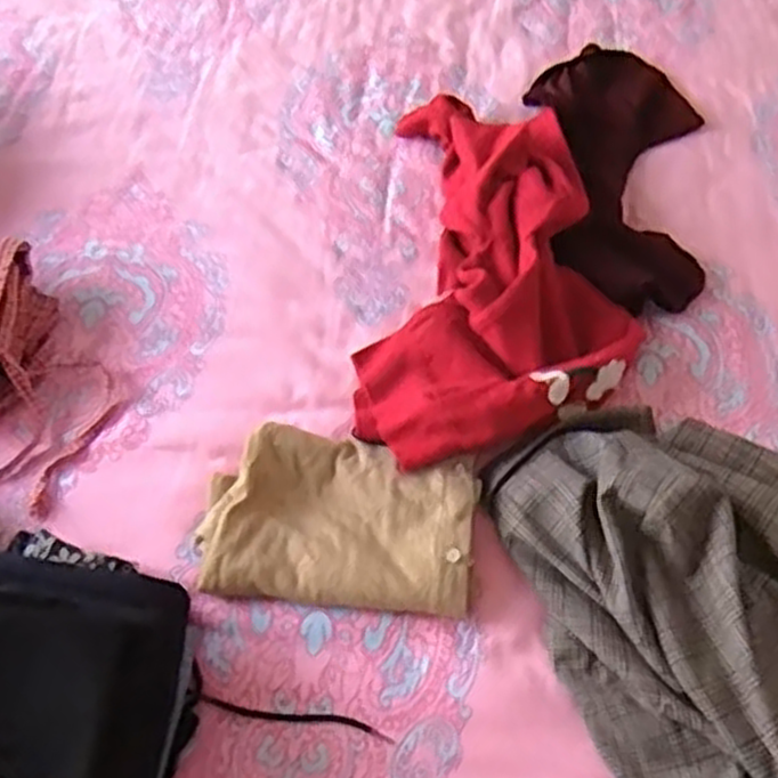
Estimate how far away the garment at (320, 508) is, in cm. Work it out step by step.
Endpoints: (197, 528), (471, 554)
True size ≈ 24.7 cm
Apparent size = √((471 − 197)² + (554 − 528)²) = 275 px
Focal length ≈ 890 px
Depth = focal length × true size ÷ apparent size = 890 × 24.7 ÷ 275 = 79.9 cm
